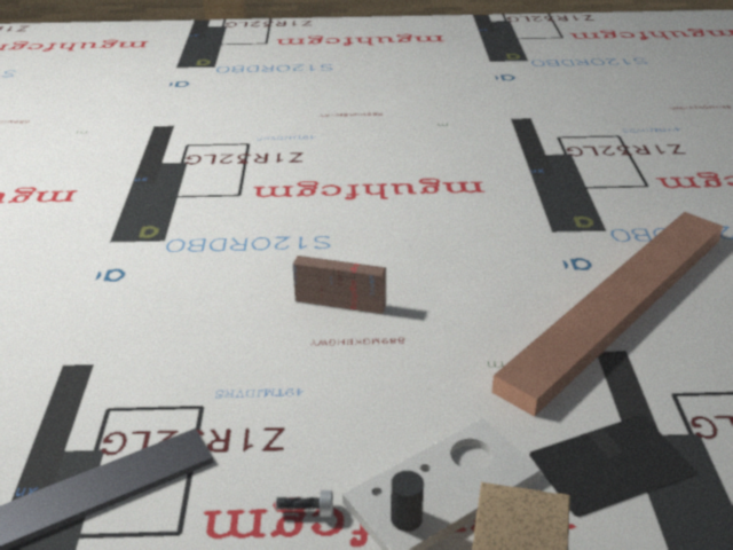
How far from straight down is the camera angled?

54 degrees

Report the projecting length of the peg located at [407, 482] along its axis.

3.0 centimeters

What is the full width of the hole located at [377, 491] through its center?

0.7 centimeters

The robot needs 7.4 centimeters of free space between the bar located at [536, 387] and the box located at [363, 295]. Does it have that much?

yes

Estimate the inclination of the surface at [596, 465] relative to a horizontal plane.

0 degrees

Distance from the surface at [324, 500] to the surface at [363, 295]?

19.1 centimeters

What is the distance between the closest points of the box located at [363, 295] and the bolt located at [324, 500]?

17.8 centimeters

